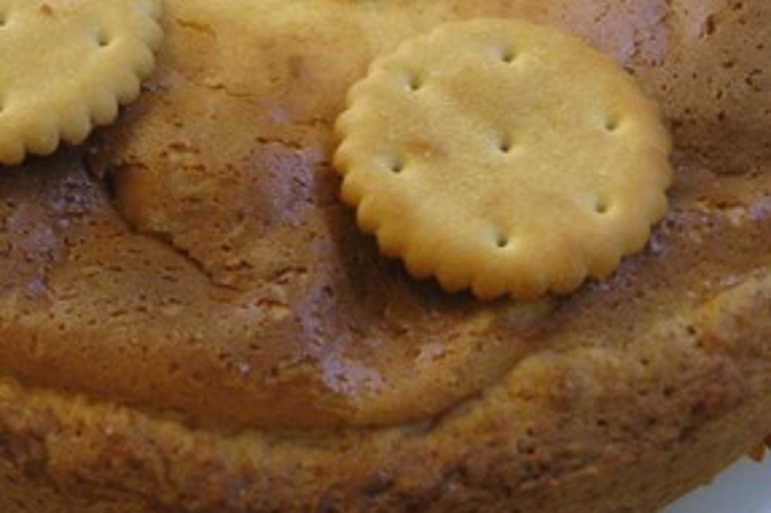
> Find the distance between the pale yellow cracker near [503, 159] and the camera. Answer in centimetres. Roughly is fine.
40
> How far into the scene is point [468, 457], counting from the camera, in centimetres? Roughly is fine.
40
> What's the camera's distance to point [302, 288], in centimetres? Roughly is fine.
40
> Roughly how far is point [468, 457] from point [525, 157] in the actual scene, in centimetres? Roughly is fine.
5
